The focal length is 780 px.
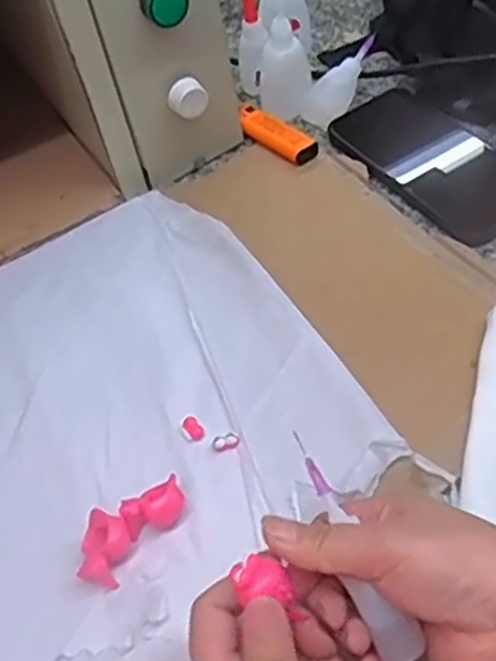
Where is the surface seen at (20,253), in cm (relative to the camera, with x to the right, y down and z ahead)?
(-15.8, -5.4, 55.0)

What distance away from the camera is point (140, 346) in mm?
483

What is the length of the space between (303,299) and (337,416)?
0.087 meters

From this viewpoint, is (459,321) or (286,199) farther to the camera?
(286,199)

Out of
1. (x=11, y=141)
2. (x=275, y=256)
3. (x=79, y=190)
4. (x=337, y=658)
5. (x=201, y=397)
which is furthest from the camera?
(x=11, y=141)

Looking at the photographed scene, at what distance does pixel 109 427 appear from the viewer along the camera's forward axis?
1.485ft

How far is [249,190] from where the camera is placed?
562 millimetres

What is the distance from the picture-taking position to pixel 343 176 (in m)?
0.573

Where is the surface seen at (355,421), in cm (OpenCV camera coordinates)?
(5.8, 4.9, 42.3)

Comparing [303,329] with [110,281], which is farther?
[110,281]

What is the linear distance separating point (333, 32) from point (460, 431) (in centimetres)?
43.6

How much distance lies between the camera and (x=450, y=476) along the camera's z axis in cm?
40.5

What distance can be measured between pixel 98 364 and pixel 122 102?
0.596 ft

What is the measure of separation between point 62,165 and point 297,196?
186 mm

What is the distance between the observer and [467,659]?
12.10 inches

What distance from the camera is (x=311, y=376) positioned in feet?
1.464

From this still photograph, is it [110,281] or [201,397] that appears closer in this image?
[201,397]

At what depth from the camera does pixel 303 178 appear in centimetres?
57.3

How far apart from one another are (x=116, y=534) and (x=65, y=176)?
30.4cm

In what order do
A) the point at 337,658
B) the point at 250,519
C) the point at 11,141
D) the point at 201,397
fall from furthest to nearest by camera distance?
the point at 11,141
the point at 201,397
the point at 250,519
the point at 337,658

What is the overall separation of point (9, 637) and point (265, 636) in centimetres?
14.0

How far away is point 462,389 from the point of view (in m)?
0.438

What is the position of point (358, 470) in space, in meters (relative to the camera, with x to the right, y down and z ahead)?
(0.057, 0.073, 0.404)
